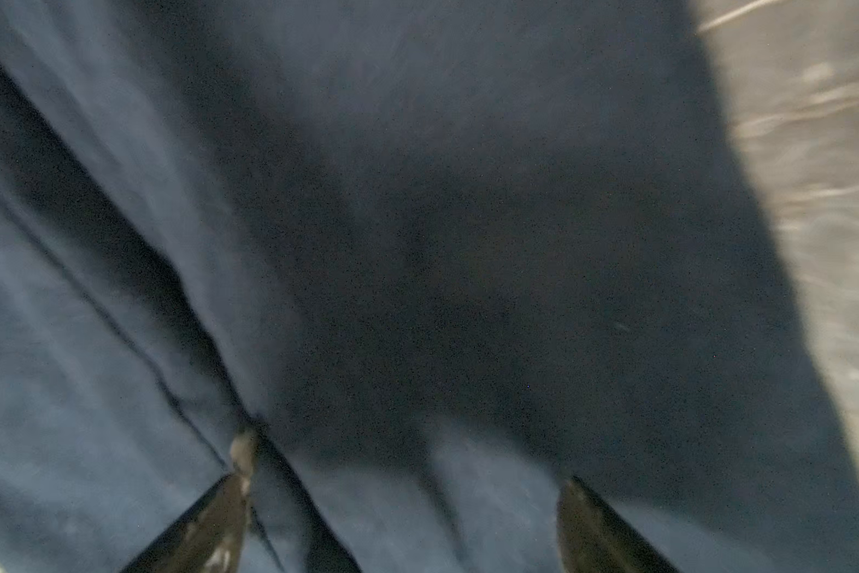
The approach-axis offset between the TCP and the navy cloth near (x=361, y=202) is 1.0 in.
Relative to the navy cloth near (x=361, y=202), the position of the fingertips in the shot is lower.
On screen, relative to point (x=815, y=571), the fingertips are higher.
